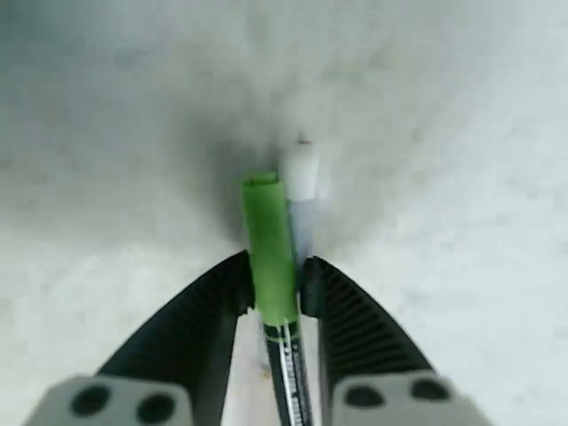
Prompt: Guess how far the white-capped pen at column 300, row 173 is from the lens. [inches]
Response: I'd say 5.1 inches.

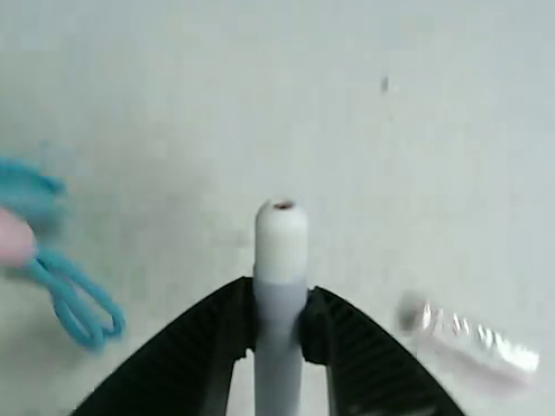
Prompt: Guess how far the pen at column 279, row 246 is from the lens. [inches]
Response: I'd say 4.8 inches.

